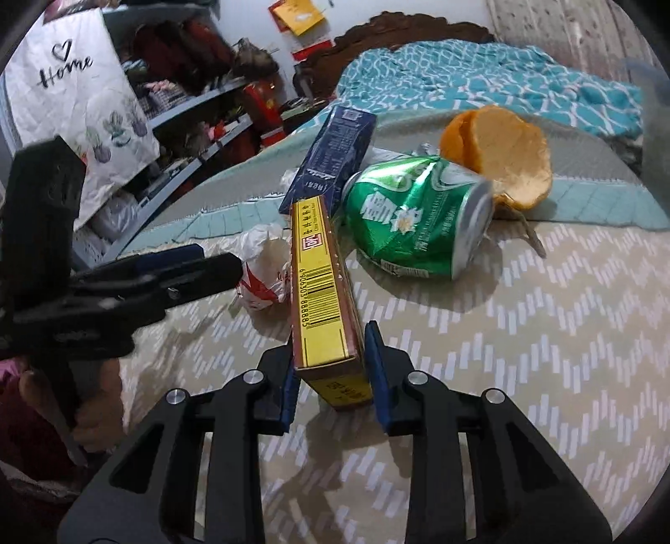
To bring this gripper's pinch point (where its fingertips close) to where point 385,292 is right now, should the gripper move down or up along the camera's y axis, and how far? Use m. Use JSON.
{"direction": "up", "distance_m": 0.022}

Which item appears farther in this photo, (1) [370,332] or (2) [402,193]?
(2) [402,193]

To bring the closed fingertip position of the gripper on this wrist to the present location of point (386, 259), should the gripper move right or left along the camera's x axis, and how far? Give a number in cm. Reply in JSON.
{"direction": "right", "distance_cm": 3.0}

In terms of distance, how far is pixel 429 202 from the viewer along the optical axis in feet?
0.437

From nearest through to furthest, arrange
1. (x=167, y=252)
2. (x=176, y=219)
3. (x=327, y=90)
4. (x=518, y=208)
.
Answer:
(x=518, y=208)
(x=167, y=252)
(x=176, y=219)
(x=327, y=90)

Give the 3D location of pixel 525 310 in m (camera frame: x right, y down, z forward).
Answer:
(0.108, 0.023, 0.115)

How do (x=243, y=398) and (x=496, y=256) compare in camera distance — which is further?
(x=496, y=256)

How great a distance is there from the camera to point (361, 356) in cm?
8.8

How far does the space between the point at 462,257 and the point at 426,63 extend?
5.956 feet

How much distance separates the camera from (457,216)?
121 millimetres

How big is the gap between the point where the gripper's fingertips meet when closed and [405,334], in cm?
3.9

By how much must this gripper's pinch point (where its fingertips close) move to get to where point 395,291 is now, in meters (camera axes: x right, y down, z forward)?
(0.038, -0.022, 0.031)

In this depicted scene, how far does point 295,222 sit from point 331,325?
0.077 metres

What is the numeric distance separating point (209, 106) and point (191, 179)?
0.669m

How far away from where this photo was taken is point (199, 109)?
4.346 feet

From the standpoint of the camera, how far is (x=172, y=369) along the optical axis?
177 millimetres

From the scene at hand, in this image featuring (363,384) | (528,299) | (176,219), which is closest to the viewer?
(363,384)

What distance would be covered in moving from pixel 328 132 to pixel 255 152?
6.623 feet

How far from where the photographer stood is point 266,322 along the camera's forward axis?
180 millimetres

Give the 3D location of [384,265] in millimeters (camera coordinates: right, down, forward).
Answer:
(31, -2, 159)

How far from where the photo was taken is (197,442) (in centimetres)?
5.7

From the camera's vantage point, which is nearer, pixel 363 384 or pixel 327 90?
pixel 363 384

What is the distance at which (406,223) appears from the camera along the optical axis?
141mm

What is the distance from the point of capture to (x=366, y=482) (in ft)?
0.284

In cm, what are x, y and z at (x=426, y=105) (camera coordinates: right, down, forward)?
(19.3, -34.4, 43.6)

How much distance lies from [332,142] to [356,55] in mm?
2109

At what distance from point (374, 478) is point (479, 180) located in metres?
0.162
